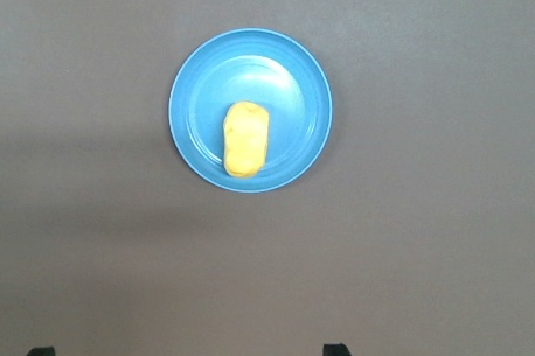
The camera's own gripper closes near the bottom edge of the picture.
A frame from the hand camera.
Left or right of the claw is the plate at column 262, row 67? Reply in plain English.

To center on the plate at column 262, row 67, the arm must translate right.

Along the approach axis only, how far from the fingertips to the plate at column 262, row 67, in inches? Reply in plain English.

For the fingertips to be even with the plate at column 262, row 67, the arm must advance 16.1 in.

